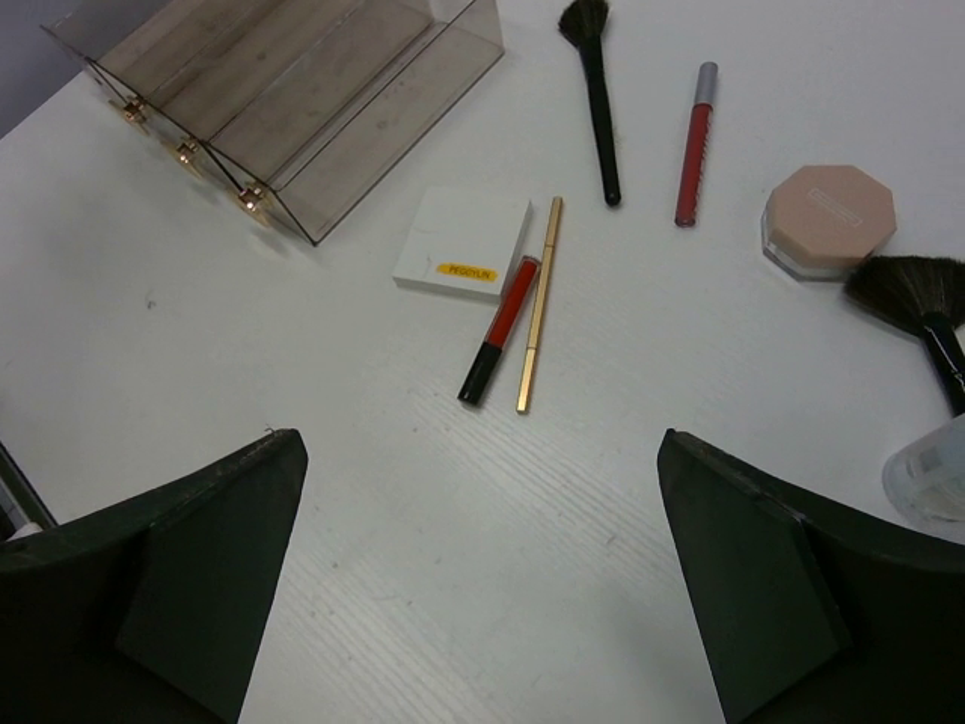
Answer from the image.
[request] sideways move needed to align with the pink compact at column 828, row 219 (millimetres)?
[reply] Right 195 millimetres
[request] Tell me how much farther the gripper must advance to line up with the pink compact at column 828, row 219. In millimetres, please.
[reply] 194 millimetres
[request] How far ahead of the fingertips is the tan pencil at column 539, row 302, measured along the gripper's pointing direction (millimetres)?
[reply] 186 millimetres
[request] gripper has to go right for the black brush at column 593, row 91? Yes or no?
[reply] Yes
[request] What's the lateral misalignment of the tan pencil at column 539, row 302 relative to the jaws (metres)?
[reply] Right 0.037 metres
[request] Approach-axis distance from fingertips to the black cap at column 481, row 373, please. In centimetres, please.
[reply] 14.2 centimetres
